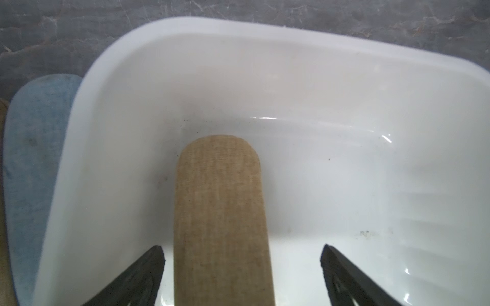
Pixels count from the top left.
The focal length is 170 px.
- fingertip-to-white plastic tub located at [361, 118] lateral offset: Right: 103 mm.
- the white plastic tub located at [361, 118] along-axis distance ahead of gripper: 84 mm.
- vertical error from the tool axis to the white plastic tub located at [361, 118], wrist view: Up: 47 mm.
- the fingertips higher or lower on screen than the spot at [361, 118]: Lower.
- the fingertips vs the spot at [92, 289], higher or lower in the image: Higher.
